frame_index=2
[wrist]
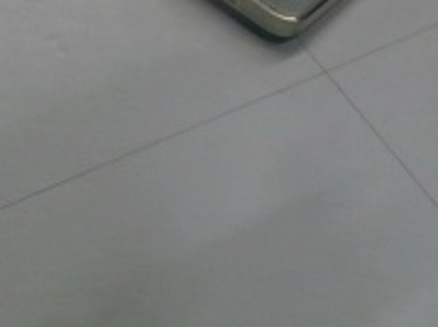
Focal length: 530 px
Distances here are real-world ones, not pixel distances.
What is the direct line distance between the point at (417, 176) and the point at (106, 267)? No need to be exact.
10 cm
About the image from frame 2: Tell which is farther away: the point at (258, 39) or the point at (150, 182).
the point at (258, 39)
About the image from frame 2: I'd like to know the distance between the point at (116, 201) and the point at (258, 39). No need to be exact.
8 cm
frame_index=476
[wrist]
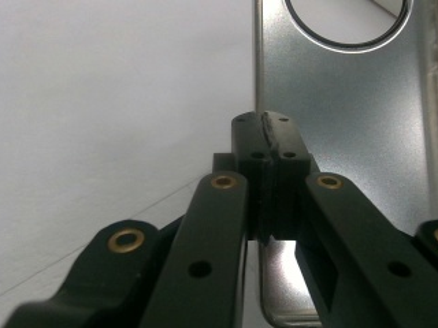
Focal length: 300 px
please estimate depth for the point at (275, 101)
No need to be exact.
13 cm
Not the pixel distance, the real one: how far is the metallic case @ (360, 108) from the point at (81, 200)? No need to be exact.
16 cm
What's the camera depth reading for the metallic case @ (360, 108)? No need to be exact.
13 cm
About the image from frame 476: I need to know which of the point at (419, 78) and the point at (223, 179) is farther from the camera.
the point at (419, 78)
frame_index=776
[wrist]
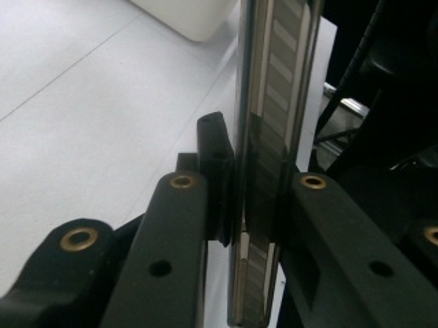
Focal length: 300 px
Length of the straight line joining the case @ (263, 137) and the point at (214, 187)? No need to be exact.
2 cm
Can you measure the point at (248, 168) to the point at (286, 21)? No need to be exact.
4 cm
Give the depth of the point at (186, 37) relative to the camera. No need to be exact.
28 cm
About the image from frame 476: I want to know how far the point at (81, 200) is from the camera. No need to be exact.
17 cm
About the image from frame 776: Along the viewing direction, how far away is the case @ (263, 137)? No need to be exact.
7 cm
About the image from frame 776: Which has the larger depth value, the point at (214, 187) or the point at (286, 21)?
the point at (214, 187)
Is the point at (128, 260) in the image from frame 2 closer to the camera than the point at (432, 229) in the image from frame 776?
nope
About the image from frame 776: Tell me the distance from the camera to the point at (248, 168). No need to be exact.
8 cm
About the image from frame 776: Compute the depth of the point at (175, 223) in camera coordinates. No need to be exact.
7 cm
